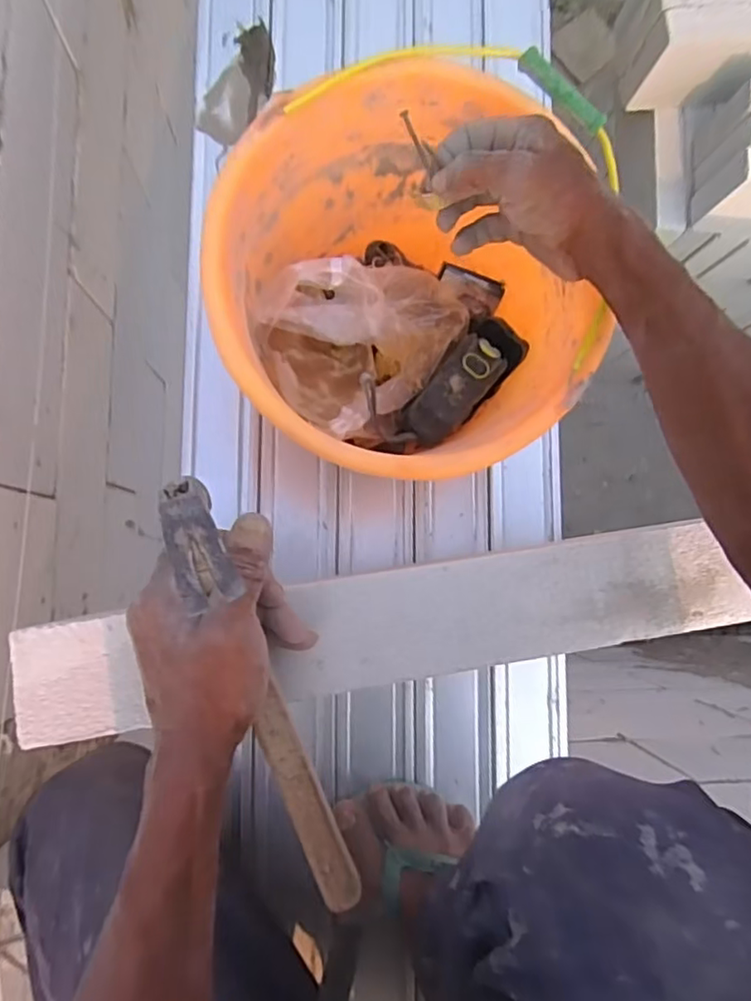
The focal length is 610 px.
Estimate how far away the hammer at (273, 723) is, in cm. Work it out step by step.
Opposite edges: (194, 477), (339, 915)
Physical size parallel to the image plane ≈ 27.7 cm
Size in pixels = sqrt((339 - 194)^2 + (915 - 477)^2) = 461 px
Distance = focal length * physical size / size in pixels = 610 * 27.7 / 461 = 36.7 cm
